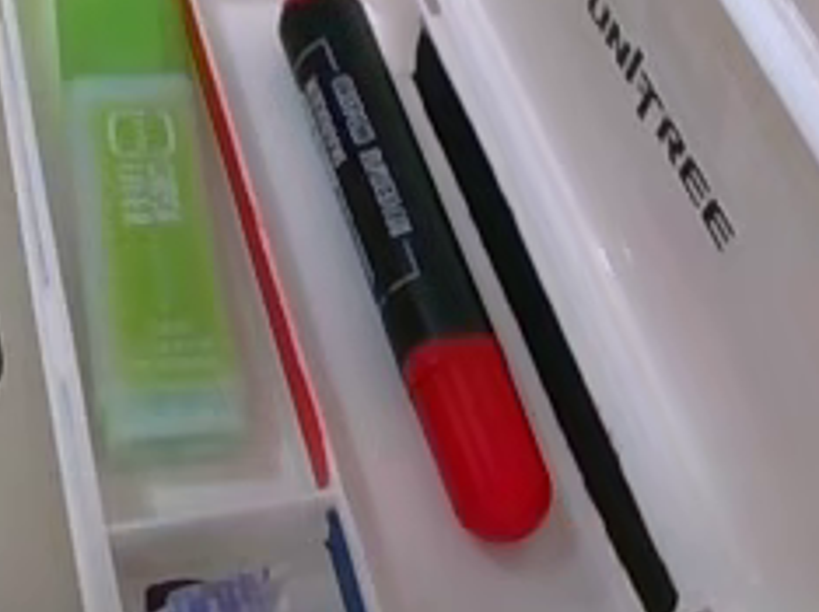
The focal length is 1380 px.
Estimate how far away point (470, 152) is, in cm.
27.6
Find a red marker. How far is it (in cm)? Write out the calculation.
Location: (446, 351)
Edge pixels: (370, 278), (455, 246)
Apparent size = sqrt((455 - 370)^2 + (278 - 246)^2) = 91 px
Physical size ≈ 1.6 cm
Distance = focal length * physical size / apparent size = 1380 * 1.6 / 91 = 24.3 cm
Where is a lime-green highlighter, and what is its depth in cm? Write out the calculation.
Location: (159, 326)
Edge pixels: (76, 215), (204, 197)
Apparent size = sqrt((204 - 76)^2 + (215 - 197)^2) = 129 px
Physical size ≈ 2.3 cm
Distance = focal length * physical size / apparent size = 1380 * 2.3 / 129 = 24.6 cm
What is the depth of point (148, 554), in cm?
21.9
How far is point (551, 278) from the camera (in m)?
0.256
